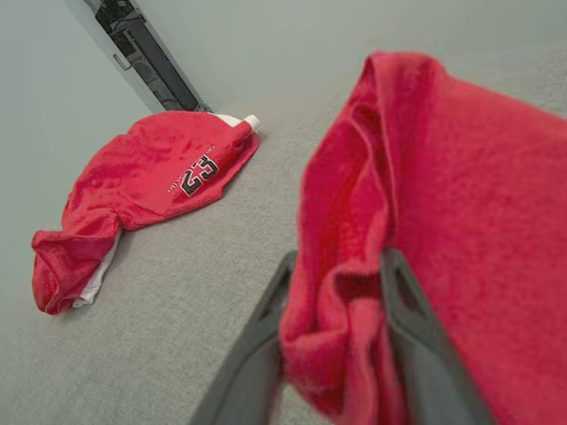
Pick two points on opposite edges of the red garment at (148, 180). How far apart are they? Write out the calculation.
Real size ~ 23.9 cm
Opposite edges: (35, 264), (227, 123)
Apparent size = sqrt((227 - 35)**2 + (264 - 123)**2) = 238 px
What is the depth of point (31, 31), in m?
0.722
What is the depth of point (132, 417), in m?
0.228
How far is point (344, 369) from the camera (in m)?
0.078
